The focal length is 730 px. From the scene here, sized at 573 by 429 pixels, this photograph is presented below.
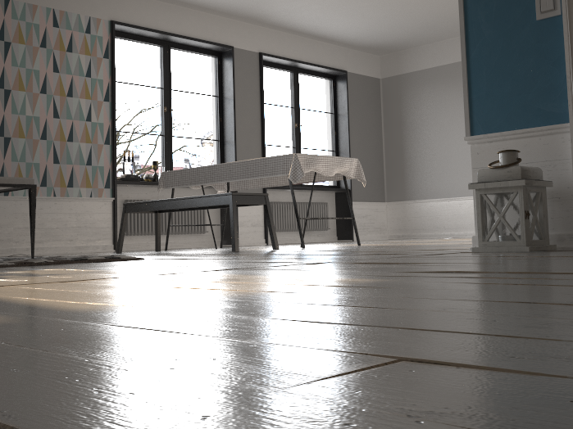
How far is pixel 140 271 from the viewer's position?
2.56 m

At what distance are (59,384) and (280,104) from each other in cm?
5388

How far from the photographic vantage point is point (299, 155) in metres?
5.95

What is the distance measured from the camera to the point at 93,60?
26.3 feet

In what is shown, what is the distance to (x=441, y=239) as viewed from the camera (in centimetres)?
925

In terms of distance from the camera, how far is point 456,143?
10733mm

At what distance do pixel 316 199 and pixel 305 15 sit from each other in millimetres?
2817

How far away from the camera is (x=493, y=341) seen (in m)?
0.69

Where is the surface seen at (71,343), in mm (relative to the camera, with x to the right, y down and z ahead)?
(-228, 137, 782)

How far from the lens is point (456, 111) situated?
35.2ft

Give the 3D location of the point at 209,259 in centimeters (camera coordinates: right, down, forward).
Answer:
(-40, 23, 380)

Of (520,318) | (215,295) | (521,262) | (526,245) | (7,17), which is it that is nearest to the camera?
(520,318)

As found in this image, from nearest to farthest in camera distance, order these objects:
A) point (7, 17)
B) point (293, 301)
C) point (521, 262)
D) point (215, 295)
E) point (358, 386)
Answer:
point (358, 386) < point (293, 301) < point (215, 295) < point (521, 262) < point (7, 17)

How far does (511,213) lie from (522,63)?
2.67 ft

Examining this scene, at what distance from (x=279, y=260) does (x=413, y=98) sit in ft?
28.1

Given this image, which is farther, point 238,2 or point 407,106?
point 407,106

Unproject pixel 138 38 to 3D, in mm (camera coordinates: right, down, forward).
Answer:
(-1784, -2136, 8698)

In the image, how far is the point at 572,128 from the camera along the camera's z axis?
3.34 meters

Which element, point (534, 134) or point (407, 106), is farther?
point (407, 106)

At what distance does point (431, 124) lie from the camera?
11.0 meters

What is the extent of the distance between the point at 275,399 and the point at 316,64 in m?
10.4

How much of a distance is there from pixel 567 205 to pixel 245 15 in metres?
6.71

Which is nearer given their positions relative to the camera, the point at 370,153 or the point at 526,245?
the point at 526,245
